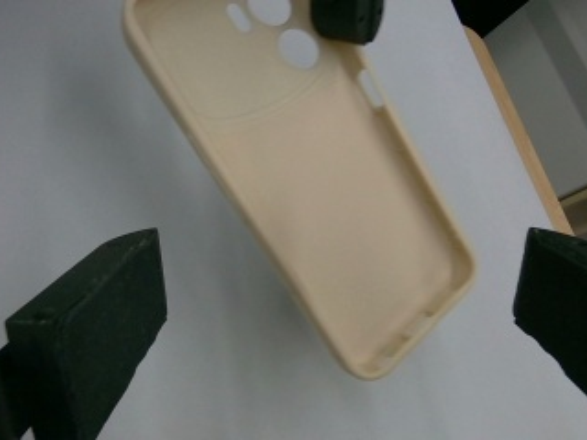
Q: What is the true 3D distance from the spot at (446,360) to the case near (321,193), in millimetres? A rough figure will do. Reply in plain English.
A: About 162 mm, straight-line.
Q: What's the distance to the case near (321,193) from the camera position, in millimetres? A rough figure will do. Reply in plain English.
A: Looks like 165 mm.
Q: Determine the distance from the spot at (101,349) to the spot at (202,274). Report lengths in millimetres. A rough figure will do. Reply in plain English.
A: About 130 mm.
